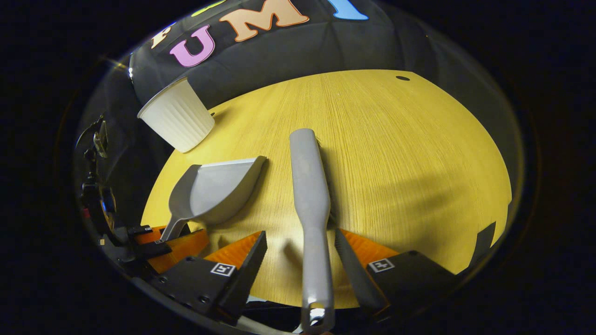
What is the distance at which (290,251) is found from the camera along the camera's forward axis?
0.461ft

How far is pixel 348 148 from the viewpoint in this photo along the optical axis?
7.94 inches

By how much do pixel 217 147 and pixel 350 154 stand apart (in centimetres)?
28.5

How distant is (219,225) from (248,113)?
326mm

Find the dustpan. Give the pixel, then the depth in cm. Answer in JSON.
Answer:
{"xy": [219, 190], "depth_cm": 22.3}

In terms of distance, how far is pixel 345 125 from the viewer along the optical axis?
23.1 centimetres

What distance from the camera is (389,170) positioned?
16.3cm

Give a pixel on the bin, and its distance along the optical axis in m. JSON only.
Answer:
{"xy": [177, 121], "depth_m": 0.273}

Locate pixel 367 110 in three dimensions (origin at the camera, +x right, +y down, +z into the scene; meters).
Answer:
(0.129, -0.129, 0.239)

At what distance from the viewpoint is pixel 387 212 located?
136 mm

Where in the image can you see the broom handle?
(309, 195)

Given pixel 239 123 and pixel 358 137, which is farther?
pixel 239 123

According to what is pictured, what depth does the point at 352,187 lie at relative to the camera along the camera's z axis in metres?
0.166

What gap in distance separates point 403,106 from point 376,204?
0.777 feet

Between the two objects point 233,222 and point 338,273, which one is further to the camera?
point 233,222

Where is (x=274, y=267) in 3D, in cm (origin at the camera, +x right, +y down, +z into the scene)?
(-2.7, 12.1, 13.1)

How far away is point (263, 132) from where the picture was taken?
28.2cm

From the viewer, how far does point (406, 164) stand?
0.158m

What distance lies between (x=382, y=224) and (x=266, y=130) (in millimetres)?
270

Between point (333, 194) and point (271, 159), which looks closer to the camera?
point (333, 194)
